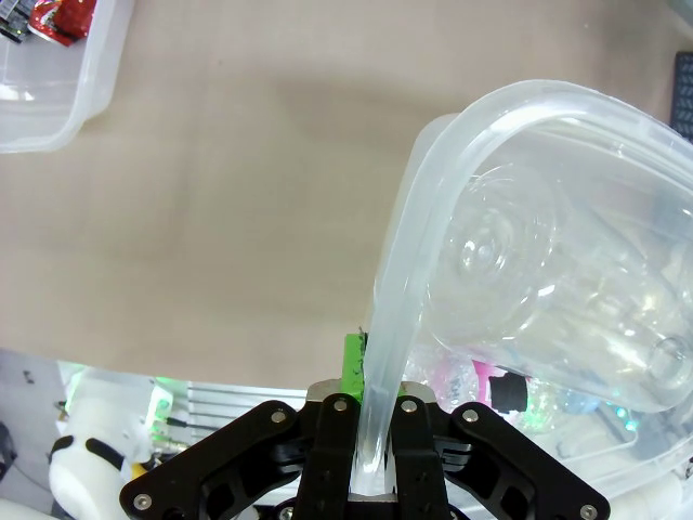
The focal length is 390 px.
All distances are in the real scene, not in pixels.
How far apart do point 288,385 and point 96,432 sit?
0.274m

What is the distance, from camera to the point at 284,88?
31.1 centimetres

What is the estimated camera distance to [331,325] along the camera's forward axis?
41.6 cm

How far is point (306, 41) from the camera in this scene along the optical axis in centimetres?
29.7

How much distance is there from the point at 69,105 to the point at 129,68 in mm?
70

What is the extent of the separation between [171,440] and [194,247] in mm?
402

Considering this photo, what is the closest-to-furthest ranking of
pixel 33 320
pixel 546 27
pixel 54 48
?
pixel 54 48
pixel 546 27
pixel 33 320

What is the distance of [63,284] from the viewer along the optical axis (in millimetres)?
344

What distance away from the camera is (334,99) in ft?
1.055

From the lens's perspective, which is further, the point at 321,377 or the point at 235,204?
the point at 321,377

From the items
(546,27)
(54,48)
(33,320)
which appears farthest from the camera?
(33,320)

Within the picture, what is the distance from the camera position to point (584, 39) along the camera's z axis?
0.324 meters

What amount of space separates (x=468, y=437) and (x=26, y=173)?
16.78 inches

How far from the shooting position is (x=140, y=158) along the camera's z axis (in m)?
0.312

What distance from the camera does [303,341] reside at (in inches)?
16.50

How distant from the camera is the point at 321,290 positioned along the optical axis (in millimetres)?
397

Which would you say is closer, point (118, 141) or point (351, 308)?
point (118, 141)

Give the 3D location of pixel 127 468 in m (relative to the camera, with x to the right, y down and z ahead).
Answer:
(-0.291, 0.269, 0.415)

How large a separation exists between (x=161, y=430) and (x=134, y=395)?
81mm

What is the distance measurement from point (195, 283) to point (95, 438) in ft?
0.890

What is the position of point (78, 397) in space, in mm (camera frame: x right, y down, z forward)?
(-394, 193, 460)

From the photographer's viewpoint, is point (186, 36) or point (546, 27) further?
point (546, 27)

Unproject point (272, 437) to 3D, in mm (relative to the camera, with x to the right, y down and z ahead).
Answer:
(-19, 44, 94)
